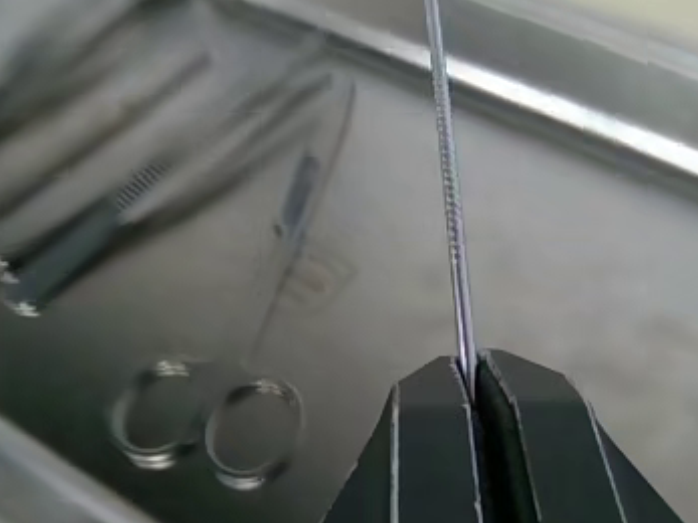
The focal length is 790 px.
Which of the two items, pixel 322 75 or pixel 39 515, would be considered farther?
pixel 322 75

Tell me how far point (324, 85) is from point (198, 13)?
5.3cm

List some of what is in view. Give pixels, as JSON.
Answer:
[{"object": "thin needle-like probe", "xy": [445, 155]}]

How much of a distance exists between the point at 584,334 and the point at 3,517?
134mm

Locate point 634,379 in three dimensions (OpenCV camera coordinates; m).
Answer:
(0.068, 0.028, 0.182)

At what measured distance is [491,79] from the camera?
0.254m

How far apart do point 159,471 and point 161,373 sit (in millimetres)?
28

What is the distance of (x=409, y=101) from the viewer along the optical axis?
25.1 centimetres

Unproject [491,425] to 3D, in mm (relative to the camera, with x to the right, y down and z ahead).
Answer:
(14, 16, 76)

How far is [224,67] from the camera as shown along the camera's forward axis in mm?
266

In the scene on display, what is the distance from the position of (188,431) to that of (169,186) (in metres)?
0.083

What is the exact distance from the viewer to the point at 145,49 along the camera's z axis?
263 millimetres

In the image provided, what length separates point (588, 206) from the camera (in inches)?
8.62

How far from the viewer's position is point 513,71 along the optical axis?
0.825 feet

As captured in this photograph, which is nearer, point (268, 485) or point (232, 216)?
point (268, 485)

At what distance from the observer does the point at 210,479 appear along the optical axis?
6.48 inches

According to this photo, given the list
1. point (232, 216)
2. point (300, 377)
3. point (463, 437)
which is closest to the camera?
point (463, 437)

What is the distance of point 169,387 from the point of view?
0.183 m
